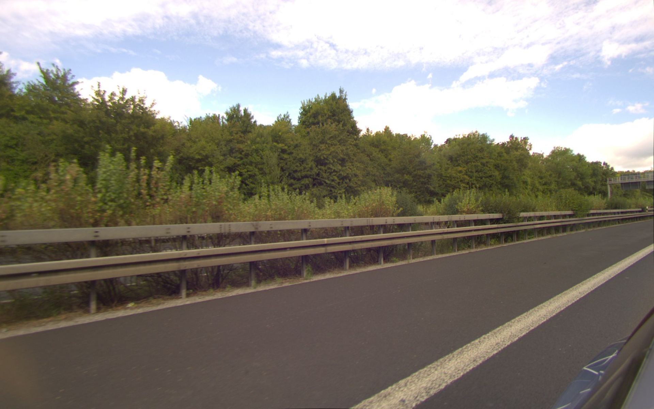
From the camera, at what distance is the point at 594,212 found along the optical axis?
23.9 metres

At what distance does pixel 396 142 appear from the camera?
5386 cm

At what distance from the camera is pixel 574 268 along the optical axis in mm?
7803

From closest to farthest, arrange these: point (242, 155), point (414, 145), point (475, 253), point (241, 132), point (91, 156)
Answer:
point (475, 253) < point (91, 156) < point (242, 155) < point (241, 132) < point (414, 145)

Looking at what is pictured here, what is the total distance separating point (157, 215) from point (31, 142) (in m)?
22.0

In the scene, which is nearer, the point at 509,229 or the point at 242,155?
the point at 509,229

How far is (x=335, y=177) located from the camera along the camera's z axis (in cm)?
3601

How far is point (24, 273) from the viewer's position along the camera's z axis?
434cm

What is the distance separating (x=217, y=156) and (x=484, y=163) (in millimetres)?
43357

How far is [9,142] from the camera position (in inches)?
838

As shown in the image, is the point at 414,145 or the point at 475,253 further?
the point at 414,145

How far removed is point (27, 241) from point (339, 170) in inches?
1306

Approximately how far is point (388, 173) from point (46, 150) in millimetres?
38264

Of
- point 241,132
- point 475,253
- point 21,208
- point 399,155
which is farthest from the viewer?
point 399,155

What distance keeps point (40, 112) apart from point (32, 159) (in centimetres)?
497

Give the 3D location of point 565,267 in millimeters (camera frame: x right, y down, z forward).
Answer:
(5687, 1497, 7905)

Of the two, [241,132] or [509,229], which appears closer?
[509,229]

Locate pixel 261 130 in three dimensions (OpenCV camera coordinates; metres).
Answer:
(-5.71, -6.37, 31.79)

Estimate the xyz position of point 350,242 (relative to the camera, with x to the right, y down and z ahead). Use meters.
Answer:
(0.66, 0.95, 8.11)

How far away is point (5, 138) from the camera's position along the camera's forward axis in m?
21.3

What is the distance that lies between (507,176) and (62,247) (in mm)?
65192

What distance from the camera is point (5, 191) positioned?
462cm

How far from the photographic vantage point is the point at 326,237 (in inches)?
332
